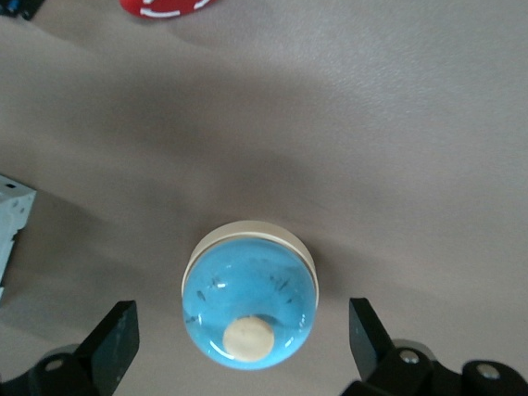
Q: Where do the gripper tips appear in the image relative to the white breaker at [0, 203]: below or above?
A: below
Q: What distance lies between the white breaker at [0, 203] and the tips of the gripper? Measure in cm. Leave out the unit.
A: 10.9
